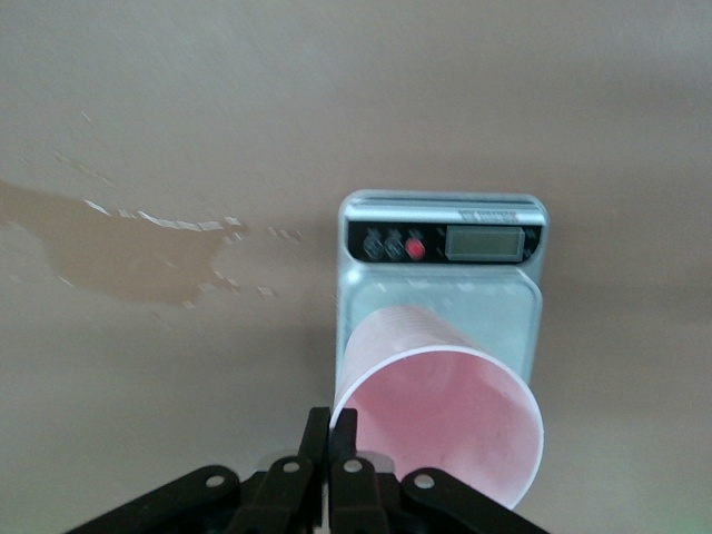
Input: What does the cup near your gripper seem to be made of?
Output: Thin plastic
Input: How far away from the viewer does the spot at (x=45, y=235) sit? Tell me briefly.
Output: Depth: 30.3 cm.
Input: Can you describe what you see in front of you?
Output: I see a pink cup by the tips of my black gripper, in front of a small digital scale with a display and a few buttons. They are on a plain greyish-beige surface, and there is a puddle of liquid to the left.
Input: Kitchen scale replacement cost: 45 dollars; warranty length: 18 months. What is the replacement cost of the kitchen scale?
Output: 45 dollars
